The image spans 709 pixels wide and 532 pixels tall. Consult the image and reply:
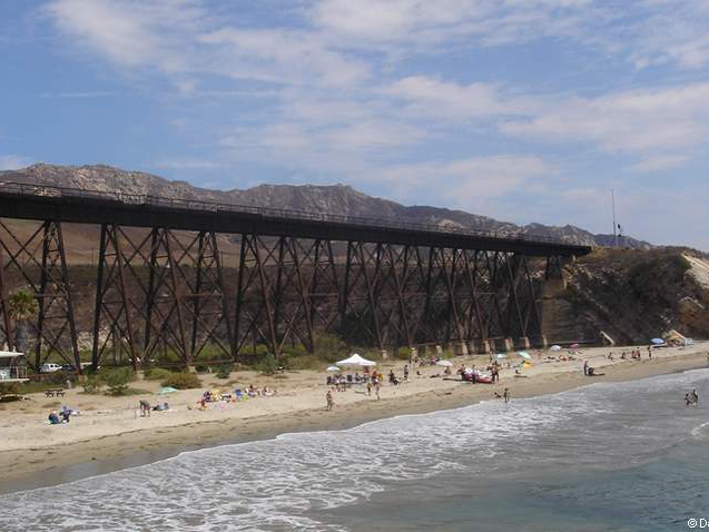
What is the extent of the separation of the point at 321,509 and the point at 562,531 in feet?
15.5

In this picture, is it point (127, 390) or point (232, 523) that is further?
point (127, 390)

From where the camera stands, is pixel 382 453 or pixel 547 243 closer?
pixel 382 453

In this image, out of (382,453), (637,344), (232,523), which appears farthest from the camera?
(637,344)

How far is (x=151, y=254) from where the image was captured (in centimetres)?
4016

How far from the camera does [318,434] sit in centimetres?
2414

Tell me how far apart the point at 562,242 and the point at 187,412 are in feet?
191

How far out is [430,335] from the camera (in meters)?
58.6

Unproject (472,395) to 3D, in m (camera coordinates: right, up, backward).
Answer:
(5.47, -6.01, -34.80)

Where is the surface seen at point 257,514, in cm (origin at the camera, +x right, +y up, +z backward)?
(-190, -488, -1480)

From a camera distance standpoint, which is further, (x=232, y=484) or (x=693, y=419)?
(x=693, y=419)

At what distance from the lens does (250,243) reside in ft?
151

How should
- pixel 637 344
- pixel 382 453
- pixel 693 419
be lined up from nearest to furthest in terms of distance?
pixel 382 453 → pixel 693 419 → pixel 637 344

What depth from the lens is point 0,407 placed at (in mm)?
26144

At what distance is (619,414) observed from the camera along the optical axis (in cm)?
2788

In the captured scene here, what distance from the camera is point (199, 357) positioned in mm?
48583

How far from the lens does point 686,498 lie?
16026 millimetres

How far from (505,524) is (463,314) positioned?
5087 centimetres

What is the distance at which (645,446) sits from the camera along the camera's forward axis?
21385 mm

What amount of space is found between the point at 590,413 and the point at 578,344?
38.8m

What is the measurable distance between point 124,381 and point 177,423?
19.9ft

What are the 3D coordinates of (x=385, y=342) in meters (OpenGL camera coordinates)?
(2.76, -6.74, -66.53)

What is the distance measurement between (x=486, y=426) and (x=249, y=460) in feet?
30.4
